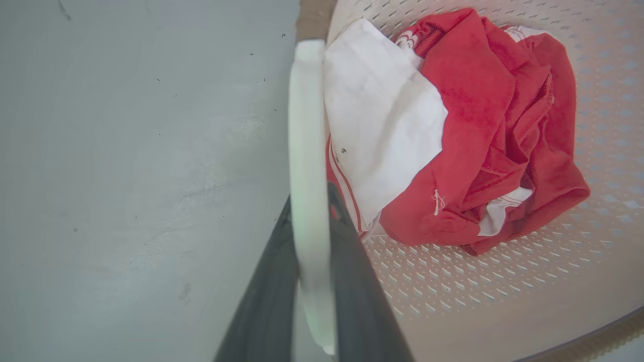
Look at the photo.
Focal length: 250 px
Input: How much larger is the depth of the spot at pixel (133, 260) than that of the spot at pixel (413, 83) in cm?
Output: 6.6 centimeters
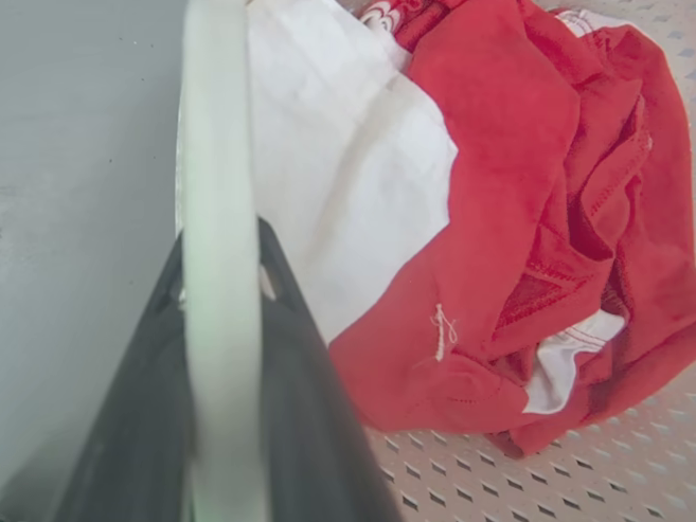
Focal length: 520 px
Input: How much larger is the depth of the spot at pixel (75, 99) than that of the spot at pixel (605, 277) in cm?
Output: 14.6 centimeters
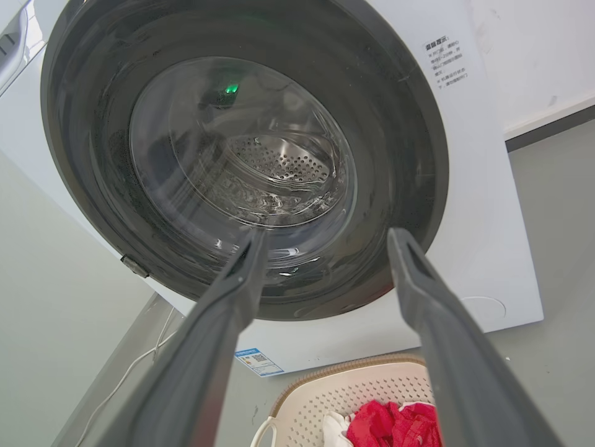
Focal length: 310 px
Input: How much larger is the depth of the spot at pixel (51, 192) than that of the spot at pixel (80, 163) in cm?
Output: 6.7 centimeters
